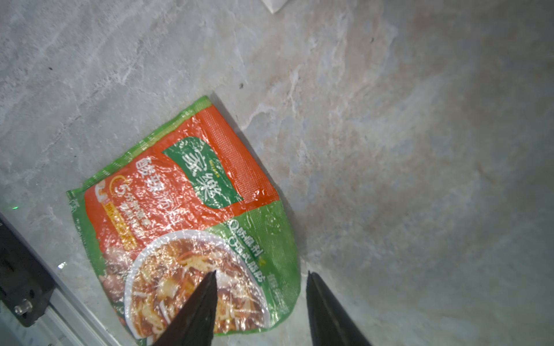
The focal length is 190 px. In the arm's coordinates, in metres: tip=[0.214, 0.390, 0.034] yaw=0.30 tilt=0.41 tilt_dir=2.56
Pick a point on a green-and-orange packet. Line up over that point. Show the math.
Green-and-orange packet: at (179, 213)
Where the gripper would land: (272, 268)
Offset right in the image ≈ -0.055 m
Offset up in the image ≈ 0.025 m
Image right, in the arm's axes = (cos(yaw), sin(yaw)) = (cos(0.30), sin(0.30)) = (0.955, 0.296)
Image up, in the arm's axes = (-sin(yaw), cos(yaw)) = (-0.296, 0.955)
Move = offset right × image right + offset up × image up = -0.055 × (0.955, 0.296) + 0.025 × (-0.296, 0.955) = (-0.060, 0.008) m
Goal = tip + move = (0.214, 0.390) + (-0.060, 0.008) = (0.154, 0.398) m
Distance to move = √((-0.060)² + 0.008²) = 0.061 m
Lined up before moving (within 0.02 m)? 0.061 ≥ 0.02, so no
